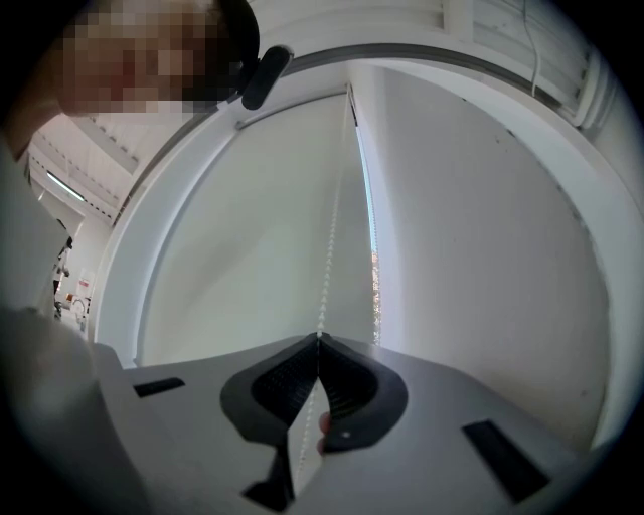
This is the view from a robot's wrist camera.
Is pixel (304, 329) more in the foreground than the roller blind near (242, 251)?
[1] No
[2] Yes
2
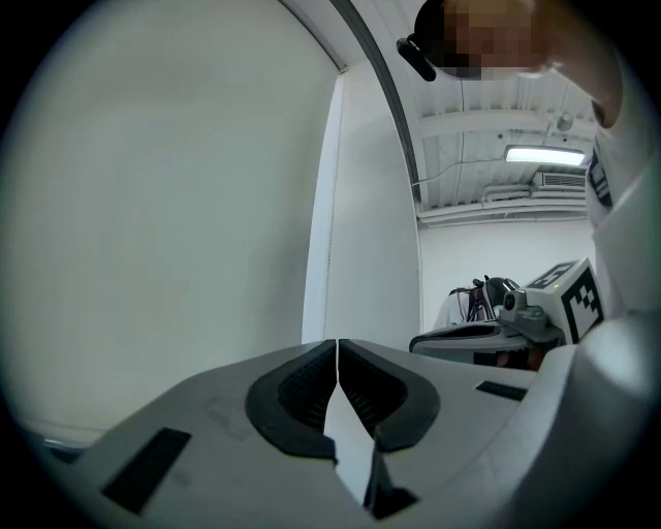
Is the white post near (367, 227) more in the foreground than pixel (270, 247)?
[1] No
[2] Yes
1
